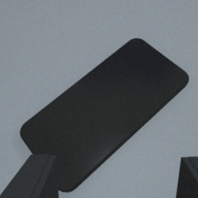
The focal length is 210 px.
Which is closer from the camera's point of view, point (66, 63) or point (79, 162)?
point (79, 162)

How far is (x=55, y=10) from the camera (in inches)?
10.50

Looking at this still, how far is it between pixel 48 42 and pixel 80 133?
0.123 metres

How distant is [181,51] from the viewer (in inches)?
8.69

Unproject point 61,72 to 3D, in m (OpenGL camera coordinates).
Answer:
(-0.041, 0.029, -0.226)

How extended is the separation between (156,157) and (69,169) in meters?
0.075

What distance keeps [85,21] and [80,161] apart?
0.168 m

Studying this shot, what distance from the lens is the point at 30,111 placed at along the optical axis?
0.210m

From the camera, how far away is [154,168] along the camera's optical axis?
0.571 ft

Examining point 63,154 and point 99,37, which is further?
point 99,37

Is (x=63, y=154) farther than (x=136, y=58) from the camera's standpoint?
No

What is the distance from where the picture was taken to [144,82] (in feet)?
0.657

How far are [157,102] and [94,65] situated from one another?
0.080m

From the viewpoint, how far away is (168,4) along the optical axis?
0.824 feet

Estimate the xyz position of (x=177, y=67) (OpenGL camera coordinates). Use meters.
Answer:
(0.078, 0.032, -0.204)

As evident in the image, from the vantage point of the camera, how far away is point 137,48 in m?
0.218

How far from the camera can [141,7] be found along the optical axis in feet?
0.834

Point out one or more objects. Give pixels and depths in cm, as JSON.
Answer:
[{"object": "phone", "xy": [103, 111], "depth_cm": 19.2}]
